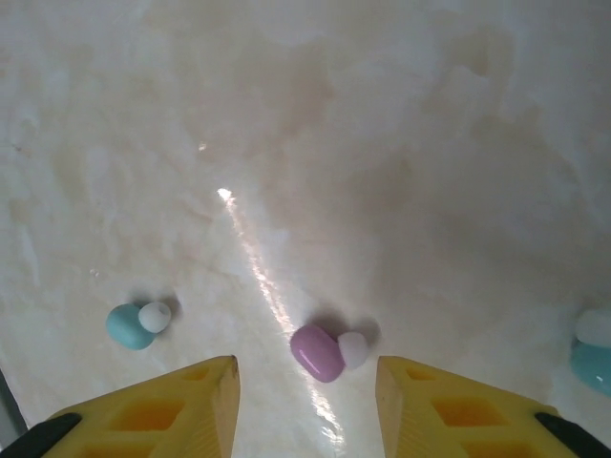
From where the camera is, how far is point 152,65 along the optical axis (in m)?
0.144

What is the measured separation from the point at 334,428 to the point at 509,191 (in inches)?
4.23

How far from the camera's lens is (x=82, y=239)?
0.550 feet

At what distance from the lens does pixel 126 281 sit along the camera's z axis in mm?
164

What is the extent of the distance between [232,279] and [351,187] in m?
0.059

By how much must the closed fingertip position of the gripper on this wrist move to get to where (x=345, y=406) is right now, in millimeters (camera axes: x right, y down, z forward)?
(14, 31, 49)

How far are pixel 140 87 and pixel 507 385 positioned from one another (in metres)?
0.172

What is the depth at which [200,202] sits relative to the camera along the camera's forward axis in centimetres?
14.7

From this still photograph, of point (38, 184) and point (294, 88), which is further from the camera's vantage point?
point (38, 184)

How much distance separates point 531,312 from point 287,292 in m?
0.082

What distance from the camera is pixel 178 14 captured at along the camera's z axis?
0.138 m

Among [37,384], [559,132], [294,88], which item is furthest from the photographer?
[37,384]

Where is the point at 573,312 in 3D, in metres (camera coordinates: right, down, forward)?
(0.083, 0.025, 0.115)

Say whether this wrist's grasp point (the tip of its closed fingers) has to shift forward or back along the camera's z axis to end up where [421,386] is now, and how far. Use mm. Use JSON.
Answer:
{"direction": "back", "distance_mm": 20}

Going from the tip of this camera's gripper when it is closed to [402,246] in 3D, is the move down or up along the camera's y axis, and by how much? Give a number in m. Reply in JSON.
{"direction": "up", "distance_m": 0.031}

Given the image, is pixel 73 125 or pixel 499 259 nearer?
pixel 499 259

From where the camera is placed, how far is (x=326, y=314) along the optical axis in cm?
13.9

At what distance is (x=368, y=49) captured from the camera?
0.395 feet

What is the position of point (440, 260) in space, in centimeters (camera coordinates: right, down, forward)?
(4.5, 0.9, 12.4)

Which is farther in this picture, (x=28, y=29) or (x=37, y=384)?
(x=37, y=384)

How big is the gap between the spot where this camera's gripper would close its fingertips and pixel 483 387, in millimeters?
40

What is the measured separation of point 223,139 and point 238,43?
0.034 m

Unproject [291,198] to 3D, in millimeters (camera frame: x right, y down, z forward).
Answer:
(-5, -12, 136)

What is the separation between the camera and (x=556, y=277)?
4.52 inches

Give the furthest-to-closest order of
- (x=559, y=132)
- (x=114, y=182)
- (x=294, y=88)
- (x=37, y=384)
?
(x=37, y=384), (x=114, y=182), (x=294, y=88), (x=559, y=132)

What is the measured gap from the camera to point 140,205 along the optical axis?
156 millimetres

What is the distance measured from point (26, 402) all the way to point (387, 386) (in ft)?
0.685
